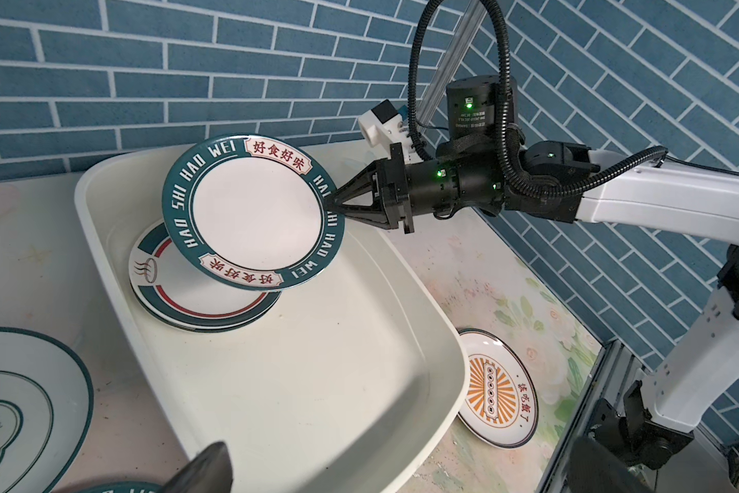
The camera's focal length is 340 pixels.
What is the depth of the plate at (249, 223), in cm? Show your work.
True size: about 17.0 cm
Opposite edges: (253, 135), (253, 289)
Size in the image = 289 - 135 = 154 px
Distance = focal length * true size / size in the image = 340 * 17.0 / 154 = 37.5 cm
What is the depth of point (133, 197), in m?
0.44
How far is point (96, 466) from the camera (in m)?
0.31
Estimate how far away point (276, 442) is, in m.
0.37
